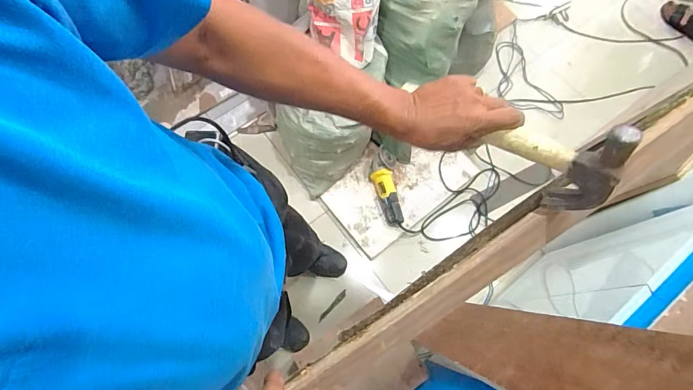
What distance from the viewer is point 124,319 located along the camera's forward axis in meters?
0.22

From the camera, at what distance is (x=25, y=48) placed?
160mm

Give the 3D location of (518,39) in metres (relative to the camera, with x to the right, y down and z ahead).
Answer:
(0.788, -0.715, 1.765)

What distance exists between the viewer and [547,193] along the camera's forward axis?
1.592ft

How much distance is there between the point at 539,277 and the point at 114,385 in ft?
4.72

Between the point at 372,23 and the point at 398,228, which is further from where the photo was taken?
the point at 398,228

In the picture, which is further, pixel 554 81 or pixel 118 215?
pixel 554 81

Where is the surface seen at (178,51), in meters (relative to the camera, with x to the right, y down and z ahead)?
(-0.148, -0.126, 0.337)

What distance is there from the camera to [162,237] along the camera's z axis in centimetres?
24.4

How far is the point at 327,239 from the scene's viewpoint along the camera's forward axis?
144.7 cm

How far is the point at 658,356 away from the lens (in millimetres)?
474

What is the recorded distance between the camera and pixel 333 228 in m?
1.45

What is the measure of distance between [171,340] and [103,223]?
101 mm

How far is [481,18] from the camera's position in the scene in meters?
1.36

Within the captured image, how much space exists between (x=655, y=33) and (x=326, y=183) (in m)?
1.62

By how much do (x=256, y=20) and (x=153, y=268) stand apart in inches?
9.27

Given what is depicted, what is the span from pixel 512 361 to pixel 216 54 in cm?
70.2

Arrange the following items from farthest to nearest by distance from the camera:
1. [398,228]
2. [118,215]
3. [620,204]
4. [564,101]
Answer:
[564,101]
[398,228]
[620,204]
[118,215]

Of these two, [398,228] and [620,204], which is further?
[398,228]

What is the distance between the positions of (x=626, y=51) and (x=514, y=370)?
163.5cm

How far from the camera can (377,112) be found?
17.25 inches

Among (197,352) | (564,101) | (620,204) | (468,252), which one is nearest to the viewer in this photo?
(197,352)

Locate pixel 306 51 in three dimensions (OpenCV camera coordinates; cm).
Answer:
(-4.1, -14.5, 39.0)
